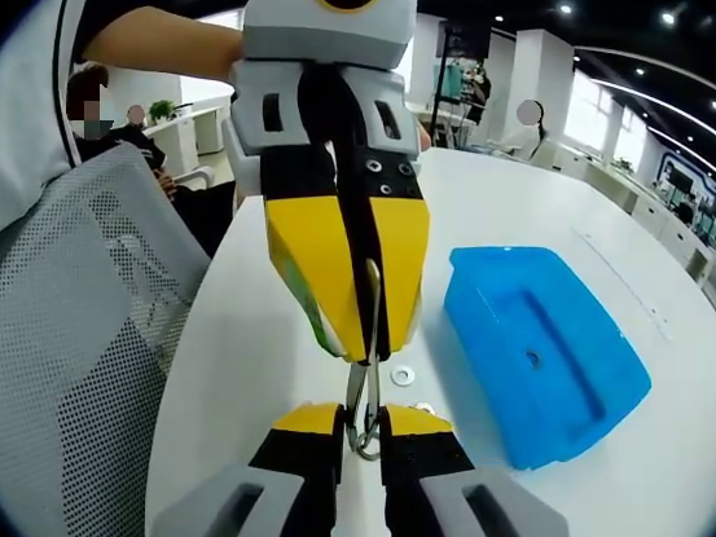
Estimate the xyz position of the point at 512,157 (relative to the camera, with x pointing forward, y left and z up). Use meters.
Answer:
(1.766, -1.191, 0.886)

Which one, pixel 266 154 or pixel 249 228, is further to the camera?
pixel 249 228

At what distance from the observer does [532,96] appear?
2.735 metres

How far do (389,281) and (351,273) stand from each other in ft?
0.037

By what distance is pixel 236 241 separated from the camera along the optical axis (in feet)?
0.955

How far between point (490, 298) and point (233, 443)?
0.237 m

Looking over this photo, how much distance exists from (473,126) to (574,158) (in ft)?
4.827

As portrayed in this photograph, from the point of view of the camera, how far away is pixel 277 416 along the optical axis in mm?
144

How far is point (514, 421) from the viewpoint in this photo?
0.403ft

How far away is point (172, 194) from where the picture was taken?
73.8cm

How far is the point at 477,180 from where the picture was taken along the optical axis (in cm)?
52.6

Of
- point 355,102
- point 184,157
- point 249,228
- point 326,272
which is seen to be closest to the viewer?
point 326,272

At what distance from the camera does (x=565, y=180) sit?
734mm

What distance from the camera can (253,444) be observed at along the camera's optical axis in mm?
127

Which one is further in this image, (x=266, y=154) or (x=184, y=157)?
(x=184, y=157)

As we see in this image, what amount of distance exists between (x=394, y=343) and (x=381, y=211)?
4.0 cm

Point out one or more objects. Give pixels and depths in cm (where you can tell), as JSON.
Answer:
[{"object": "tweezers", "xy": [360, 399]}, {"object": "loose washer", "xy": [402, 374], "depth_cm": 17.3}, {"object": "blue container", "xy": [596, 406]}, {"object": "tabletop", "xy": [247, 355], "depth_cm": 17.7}]

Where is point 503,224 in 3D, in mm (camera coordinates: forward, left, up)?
(366, -216, 68)
